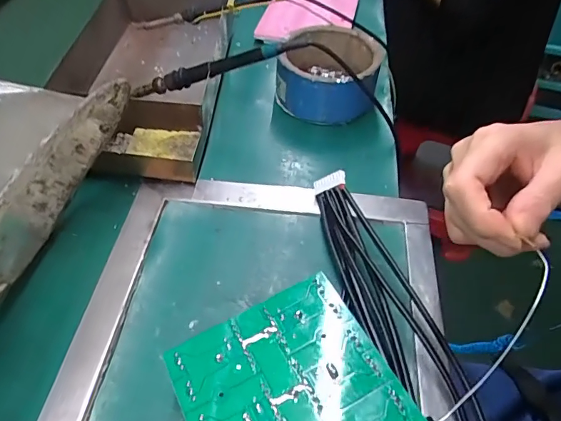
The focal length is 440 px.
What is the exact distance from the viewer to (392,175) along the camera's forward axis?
500mm

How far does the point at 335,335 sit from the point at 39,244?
0.889 feet

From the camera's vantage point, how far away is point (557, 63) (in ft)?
5.166

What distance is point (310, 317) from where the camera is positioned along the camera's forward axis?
0.310 m

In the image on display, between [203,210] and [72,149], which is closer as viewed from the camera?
[72,149]

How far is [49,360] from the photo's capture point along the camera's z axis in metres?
0.364

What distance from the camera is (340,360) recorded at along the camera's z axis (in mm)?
289

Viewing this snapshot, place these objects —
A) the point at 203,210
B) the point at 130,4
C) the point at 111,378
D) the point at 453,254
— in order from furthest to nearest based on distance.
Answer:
the point at 453,254 > the point at 130,4 > the point at 203,210 > the point at 111,378

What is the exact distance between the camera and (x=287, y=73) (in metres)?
0.494

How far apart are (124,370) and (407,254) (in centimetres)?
26.4

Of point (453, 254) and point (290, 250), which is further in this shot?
point (453, 254)

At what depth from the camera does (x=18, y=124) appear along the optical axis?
25.5cm

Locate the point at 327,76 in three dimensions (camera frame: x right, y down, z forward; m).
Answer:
(0.064, -0.181, 0.591)

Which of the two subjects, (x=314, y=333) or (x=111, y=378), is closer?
(x=314, y=333)

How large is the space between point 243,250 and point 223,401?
0.158 meters

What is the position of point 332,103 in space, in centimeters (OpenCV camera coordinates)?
(6.0, -12.2, 50.1)

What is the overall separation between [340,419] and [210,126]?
36.0 cm

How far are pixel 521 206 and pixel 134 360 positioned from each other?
0.294 metres

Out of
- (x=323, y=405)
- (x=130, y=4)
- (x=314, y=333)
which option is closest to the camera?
(x=323, y=405)

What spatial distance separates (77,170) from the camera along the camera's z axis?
40.2 centimetres

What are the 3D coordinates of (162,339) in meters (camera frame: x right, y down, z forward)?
(-0.097, 0.105, 0.358)

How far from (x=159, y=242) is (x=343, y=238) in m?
0.173

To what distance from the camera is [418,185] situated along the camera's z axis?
1.341 metres
